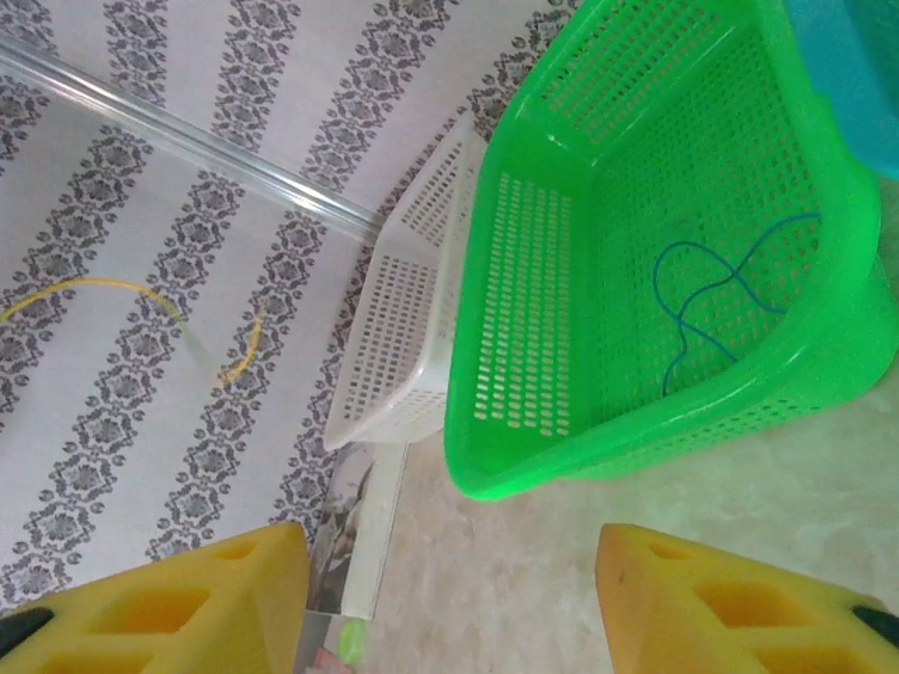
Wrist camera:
> remaining gripper advance to the green basket at (669, 141), in cm?
38.0 cm
> What lateral offset do the fingertips have to make up to be aligned with the green basket at (669, 141), in cm?
17.0 cm right
